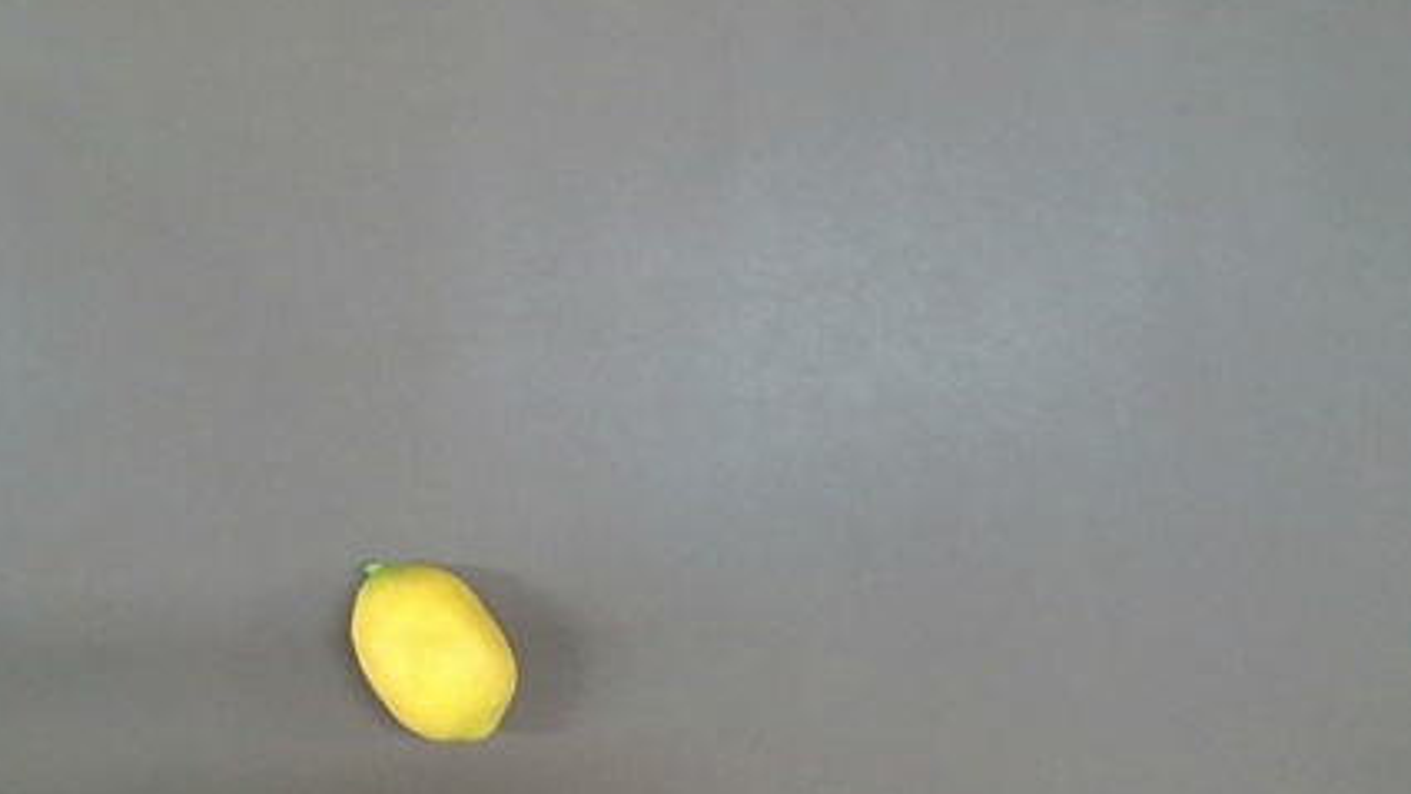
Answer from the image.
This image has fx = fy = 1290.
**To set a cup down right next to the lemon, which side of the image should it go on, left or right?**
Left

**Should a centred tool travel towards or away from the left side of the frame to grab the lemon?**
Towards

